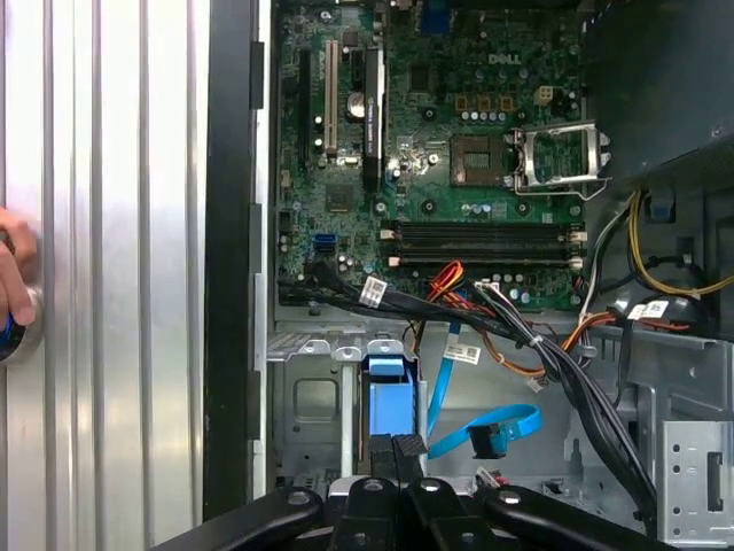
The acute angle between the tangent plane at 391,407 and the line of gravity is 87°.
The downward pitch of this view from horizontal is 88°.
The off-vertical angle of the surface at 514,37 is 89°.
